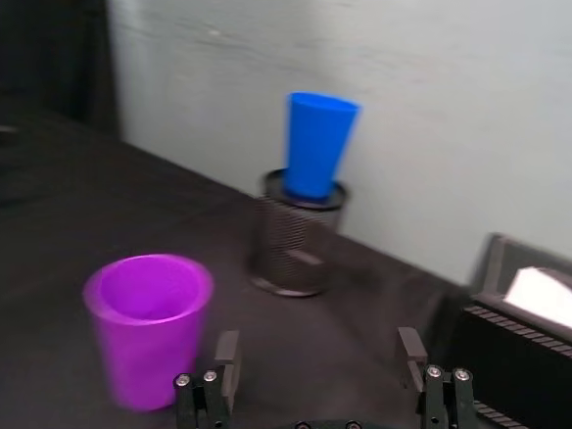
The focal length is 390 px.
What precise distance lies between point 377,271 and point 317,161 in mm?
171

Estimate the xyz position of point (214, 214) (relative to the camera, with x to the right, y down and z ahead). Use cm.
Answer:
(-9.1, -0.1, 48.8)

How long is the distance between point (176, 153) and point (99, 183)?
0.53 metres

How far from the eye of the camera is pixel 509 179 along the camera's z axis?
652 millimetres

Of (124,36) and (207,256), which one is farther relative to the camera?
(124,36)

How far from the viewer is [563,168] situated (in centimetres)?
60.9

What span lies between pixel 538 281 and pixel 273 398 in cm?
20.8

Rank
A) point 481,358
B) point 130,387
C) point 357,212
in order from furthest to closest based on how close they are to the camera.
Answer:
1. point 357,212
2. point 481,358
3. point 130,387

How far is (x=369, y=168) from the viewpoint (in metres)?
0.77

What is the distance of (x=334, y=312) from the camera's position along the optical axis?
1.173ft

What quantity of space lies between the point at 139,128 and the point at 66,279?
0.82m

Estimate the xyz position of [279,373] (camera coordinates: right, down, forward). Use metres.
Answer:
(-0.005, 0.118, 0.284)

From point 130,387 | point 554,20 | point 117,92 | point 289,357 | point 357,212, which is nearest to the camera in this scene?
point 130,387

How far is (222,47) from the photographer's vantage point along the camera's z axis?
33.50 inches

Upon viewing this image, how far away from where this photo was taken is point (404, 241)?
785 millimetres

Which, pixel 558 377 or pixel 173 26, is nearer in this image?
pixel 558 377

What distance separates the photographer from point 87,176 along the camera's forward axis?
521 mm

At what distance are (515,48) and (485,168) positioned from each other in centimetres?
19.4

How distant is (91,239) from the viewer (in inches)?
15.45

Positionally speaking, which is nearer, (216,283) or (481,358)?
(481,358)

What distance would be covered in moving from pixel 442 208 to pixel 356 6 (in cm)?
40.1

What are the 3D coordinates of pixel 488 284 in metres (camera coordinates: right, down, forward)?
(0.139, 0.048, 0.263)

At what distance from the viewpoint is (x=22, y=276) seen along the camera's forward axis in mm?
326
